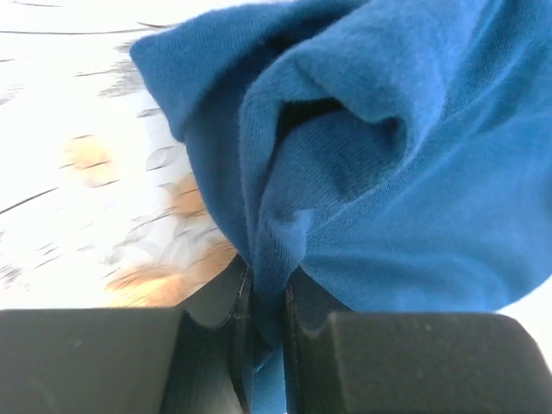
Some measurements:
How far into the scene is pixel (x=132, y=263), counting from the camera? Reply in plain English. About 13.0 cm from the camera.
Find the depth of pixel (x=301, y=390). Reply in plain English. Roughly 6.5 cm from the viewpoint.
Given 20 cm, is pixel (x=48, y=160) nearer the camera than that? Yes.
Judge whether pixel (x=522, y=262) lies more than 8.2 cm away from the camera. Yes.
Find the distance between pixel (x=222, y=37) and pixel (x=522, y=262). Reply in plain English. My estimate is 21.5 cm.
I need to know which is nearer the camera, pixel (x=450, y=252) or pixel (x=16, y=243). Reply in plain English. Pixel (x=16, y=243) is the nearer one.
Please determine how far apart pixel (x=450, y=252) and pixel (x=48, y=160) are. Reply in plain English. About 19.4 cm.
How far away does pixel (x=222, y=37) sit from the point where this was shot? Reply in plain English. Approximately 9.9 cm.
